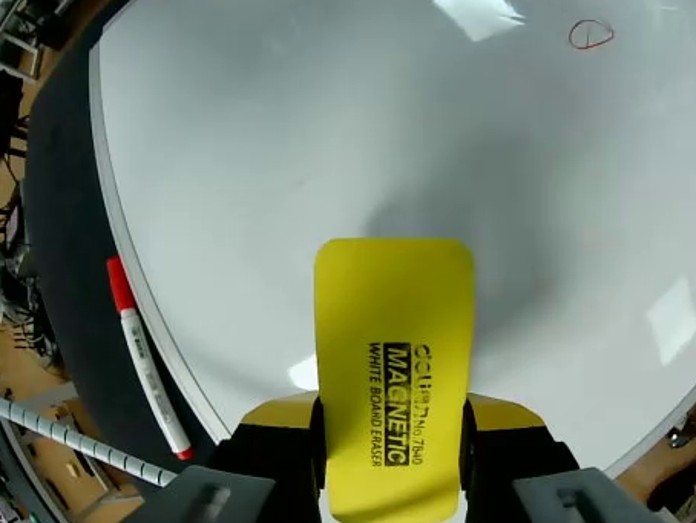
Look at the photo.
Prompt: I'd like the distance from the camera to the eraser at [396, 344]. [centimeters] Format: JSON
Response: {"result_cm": 8.6}

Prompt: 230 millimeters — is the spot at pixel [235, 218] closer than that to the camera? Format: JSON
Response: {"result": true}

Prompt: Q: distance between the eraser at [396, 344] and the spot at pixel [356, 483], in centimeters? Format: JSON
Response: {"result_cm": 5.1}

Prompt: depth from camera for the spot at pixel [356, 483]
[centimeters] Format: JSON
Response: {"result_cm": 8.7}

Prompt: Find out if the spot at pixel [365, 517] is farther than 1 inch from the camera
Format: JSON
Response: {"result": true}

